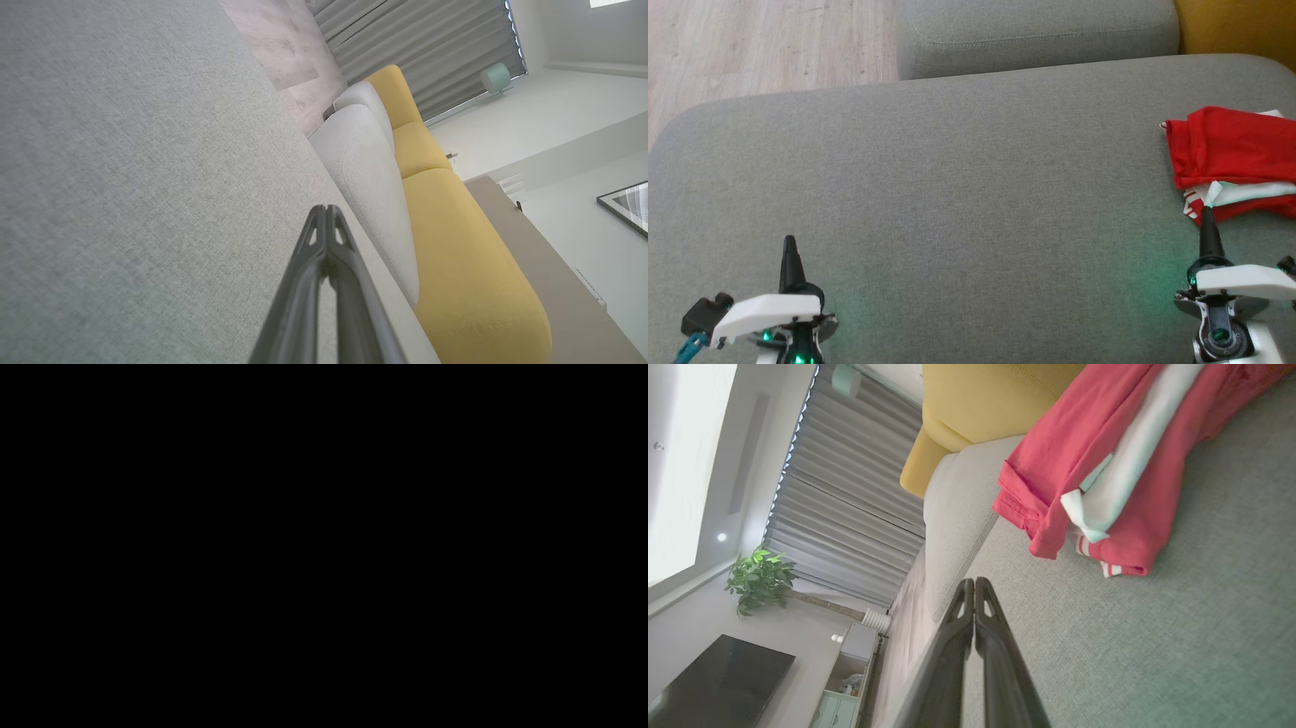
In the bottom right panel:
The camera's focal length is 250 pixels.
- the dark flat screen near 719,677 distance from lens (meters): 2.02
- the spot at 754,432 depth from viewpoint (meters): 2.73
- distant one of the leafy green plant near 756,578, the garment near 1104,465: leafy green plant
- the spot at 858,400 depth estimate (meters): 3.00
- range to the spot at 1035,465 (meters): 0.20
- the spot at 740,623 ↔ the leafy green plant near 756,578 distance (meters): 0.50
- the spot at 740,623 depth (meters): 2.62
